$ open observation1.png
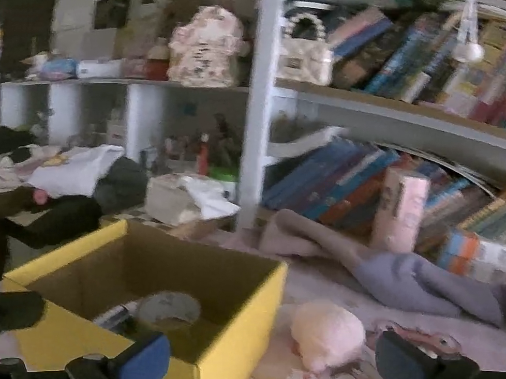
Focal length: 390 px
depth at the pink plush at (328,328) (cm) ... 44.0
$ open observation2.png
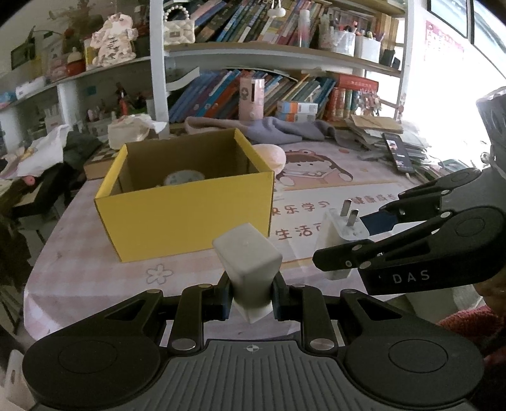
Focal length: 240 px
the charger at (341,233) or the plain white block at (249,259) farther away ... charger
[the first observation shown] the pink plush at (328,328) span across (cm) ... 8.5
